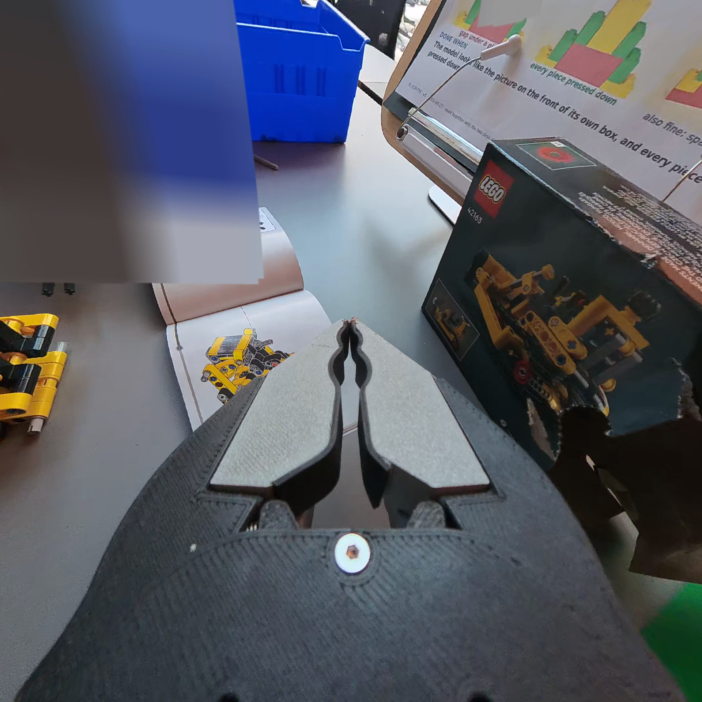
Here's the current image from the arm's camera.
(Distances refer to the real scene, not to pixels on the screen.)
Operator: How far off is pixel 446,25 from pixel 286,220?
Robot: 0.206 meters
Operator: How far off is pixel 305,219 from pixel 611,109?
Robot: 0.233 meters
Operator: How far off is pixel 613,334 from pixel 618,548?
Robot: 0.132 meters
